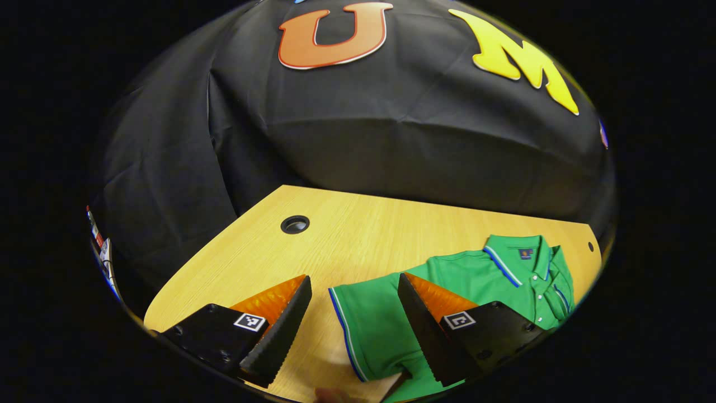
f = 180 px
Q1. Is the camera closer to the surface at (263, 144) than to the surface at (294, 259)?
A1. nope

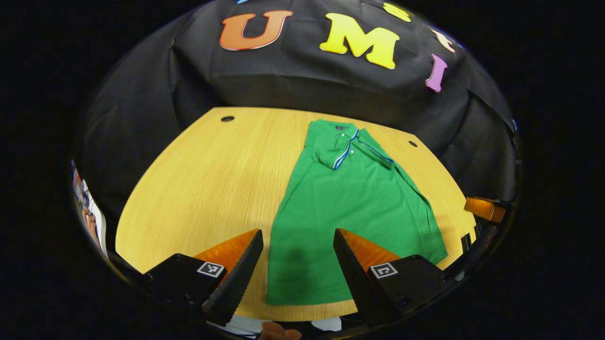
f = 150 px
Q2. Is the camera closer to the surface at (372, 66) than to the surface at (184, 113)?
A2. yep

